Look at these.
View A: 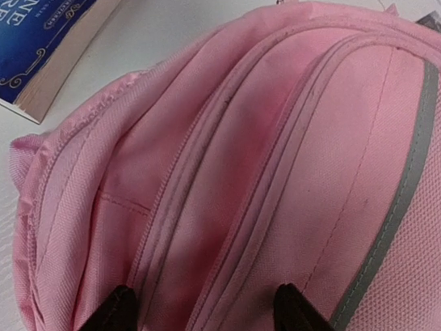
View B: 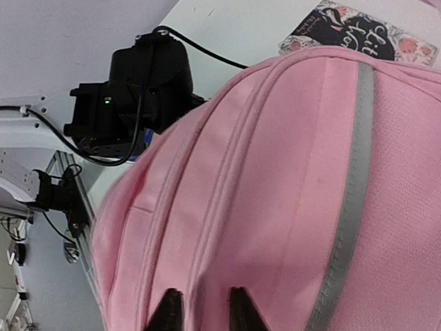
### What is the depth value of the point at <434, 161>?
About 182 mm.

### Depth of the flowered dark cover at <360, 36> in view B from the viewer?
About 325 mm.

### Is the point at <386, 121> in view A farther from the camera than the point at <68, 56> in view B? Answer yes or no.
No.

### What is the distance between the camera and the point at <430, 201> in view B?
About 176 mm.

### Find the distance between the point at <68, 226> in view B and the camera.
About 609 mm.

